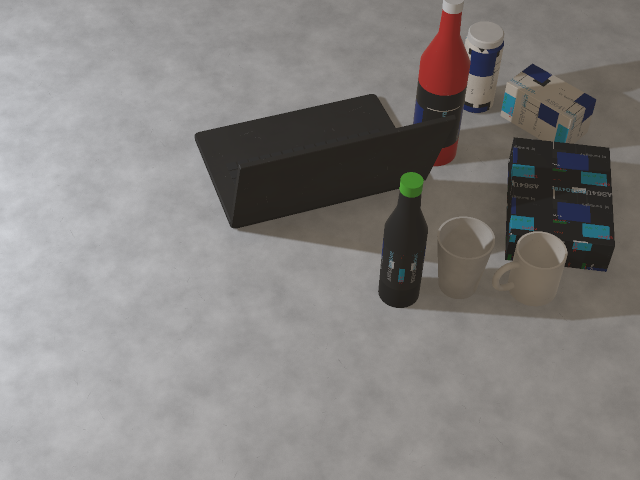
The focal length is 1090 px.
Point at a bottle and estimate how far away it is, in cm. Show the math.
Position in the image: (404, 246)
Endpoints: (383, 237), (426, 242)
Apparent size = sqrt((426 - 383)**2 + (242 - 237)**2) = 43 px
True size ~ 5.8 cm
Distance = focal length * true size / apparent size = 1090 * 5.8 / 43 = 147.0 cm
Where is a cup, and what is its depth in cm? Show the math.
Position in the image: (466, 244)
Endpoints: (466, 217), (466, 297)
Apparent size = 297 - 217 = 80 px
True size ~ 11.7 cm
Distance = focal length * true size / apparent size = 1090 * 11.7 / 80 = 159.4 cm
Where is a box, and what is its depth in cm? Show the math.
Position in the image: (562, 199)
Endpoints: (507, 198), (612, 210)
Apparent size = sqrt((612 - 507)**2 + (210 - 198)**2) = 106 px
True size ~ 15.7 cm
Distance = focal length * true size / apparent size = 1090 * 15.7 / 106 = 161.4 cm
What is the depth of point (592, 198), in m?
1.643
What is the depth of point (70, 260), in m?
1.617
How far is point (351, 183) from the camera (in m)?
1.648
